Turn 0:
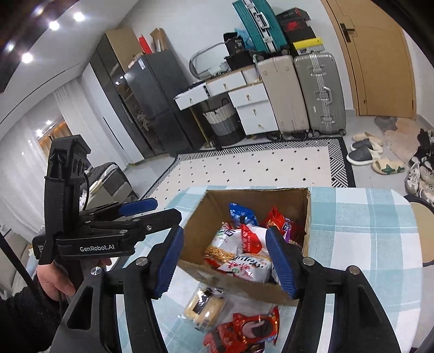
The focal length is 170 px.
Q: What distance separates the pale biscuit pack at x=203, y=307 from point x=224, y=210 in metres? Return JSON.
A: {"result_m": 0.202}
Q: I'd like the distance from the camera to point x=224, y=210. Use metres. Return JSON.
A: {"result_m": 0.353}
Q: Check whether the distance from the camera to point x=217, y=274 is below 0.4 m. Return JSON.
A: {"result": true}
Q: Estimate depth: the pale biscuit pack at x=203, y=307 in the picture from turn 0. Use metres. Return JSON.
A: {"result_m": 0.235}
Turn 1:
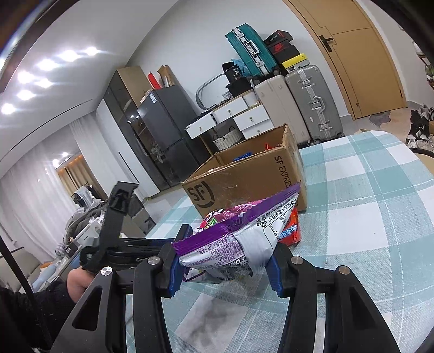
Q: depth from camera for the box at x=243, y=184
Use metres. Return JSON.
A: {"result_m": 0.265}
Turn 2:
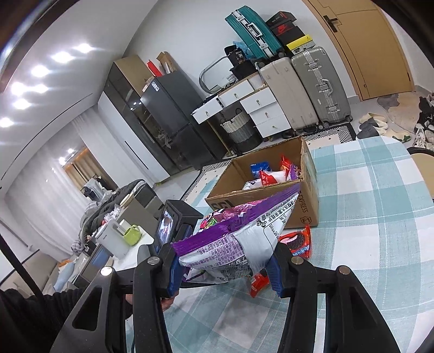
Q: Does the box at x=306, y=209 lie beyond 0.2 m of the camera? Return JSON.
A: {"result": true}
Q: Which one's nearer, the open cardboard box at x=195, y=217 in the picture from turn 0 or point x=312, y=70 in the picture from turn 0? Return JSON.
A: {"result": "open cardboard box at x=195, y=217 in the picture from turn 0"}
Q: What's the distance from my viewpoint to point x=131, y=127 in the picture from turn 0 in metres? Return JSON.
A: {"result_m": 2.572}
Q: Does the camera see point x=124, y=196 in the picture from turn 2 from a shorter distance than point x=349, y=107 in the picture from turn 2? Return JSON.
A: {"result": false}
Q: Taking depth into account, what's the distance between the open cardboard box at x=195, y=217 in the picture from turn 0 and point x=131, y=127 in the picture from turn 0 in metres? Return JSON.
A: {"result_m": 3.030}
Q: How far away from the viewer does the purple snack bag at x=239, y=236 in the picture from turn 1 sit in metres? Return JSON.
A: {"result_m": 0.089}
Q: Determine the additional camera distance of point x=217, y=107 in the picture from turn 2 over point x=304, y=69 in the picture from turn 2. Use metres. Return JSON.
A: {"result_m": 0.703}
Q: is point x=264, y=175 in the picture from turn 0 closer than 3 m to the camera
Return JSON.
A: {"result": true}
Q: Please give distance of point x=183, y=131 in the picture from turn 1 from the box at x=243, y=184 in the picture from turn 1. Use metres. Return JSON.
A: {"result_m": 2.207}
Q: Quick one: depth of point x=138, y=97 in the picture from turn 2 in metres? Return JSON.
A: {"result_m": 2.269}
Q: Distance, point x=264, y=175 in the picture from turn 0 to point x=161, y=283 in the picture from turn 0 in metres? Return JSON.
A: {"result_m": 1.301}
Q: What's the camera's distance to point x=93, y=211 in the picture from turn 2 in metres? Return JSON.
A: {"result_m": 1.796}
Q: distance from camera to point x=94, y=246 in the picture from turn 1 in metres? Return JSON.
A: {"result_m": 0.139}
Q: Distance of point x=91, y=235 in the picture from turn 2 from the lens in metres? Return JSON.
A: {"result_m": 1.261}
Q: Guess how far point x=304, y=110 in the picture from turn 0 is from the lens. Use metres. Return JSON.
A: {"result_m": 1.297}
